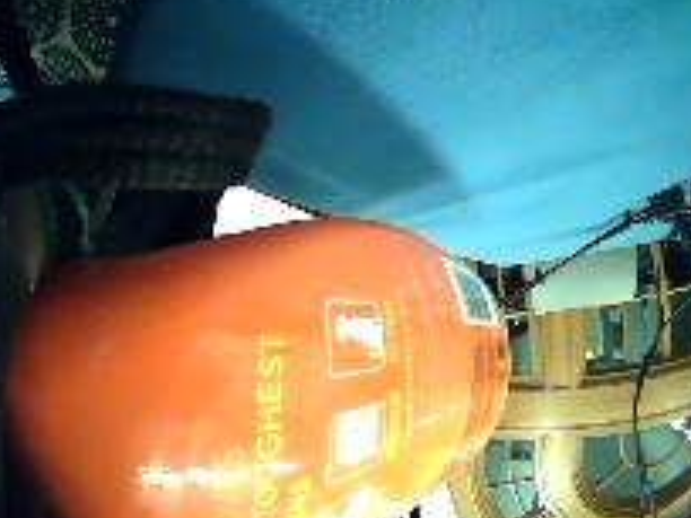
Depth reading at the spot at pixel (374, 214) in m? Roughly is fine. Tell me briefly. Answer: Approximately 0.21 m.
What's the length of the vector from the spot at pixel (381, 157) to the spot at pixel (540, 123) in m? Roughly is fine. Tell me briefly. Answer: Somewhere around 0.08 m.
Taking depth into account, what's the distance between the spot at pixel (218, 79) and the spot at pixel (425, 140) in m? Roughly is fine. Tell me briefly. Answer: The distance is about 0.09 m.
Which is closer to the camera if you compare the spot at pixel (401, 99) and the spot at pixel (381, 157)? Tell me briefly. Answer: The spot at pixel (401, 99) is the nearer one.
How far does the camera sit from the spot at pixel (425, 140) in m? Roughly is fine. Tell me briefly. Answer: Roughly 0.11 m from the viewpoint.
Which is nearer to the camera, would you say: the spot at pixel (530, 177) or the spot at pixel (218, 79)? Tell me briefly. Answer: It looks like the spot at pixel (218, 79) is nearer.
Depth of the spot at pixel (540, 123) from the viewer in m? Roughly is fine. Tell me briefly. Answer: About 0.08 m from the camera.
